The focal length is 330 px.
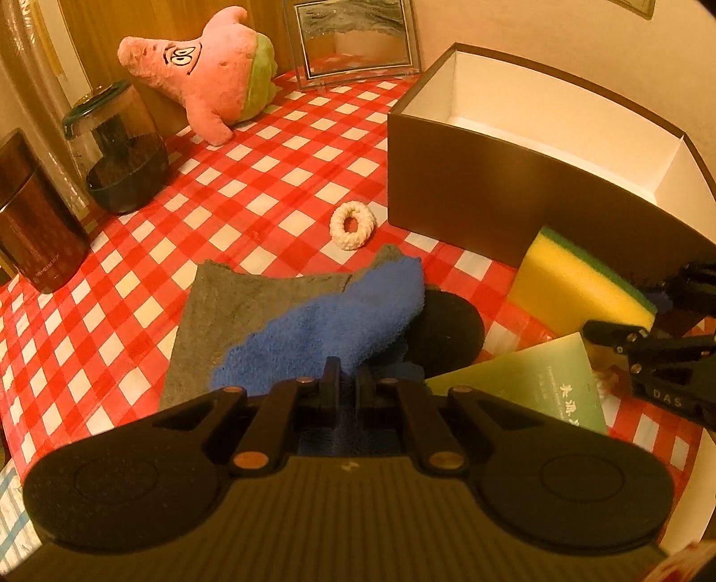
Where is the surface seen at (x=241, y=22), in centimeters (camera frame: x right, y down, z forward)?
(-16.8, -41.1, 38.3)

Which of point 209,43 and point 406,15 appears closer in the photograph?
point 209,43

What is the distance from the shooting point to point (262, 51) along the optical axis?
38.4 centimetres

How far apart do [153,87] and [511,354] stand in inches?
20.69

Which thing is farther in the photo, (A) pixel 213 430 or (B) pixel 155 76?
(B) pixel 155 76

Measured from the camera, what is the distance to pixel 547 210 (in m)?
0.210

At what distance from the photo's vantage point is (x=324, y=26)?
42.2cm

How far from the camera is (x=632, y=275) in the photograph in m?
0.202

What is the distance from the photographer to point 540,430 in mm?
64

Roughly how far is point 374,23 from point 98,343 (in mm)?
599

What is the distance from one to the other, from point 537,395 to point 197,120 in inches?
19.14

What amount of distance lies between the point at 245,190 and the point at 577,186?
33.0 cm

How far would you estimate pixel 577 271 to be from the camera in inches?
7.55

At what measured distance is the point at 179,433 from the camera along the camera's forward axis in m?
0.064

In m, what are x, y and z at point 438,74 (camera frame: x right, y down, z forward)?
(0.096, -0.224, 0.297)

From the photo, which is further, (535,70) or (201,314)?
(535,70)

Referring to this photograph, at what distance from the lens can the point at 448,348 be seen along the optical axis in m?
0.215
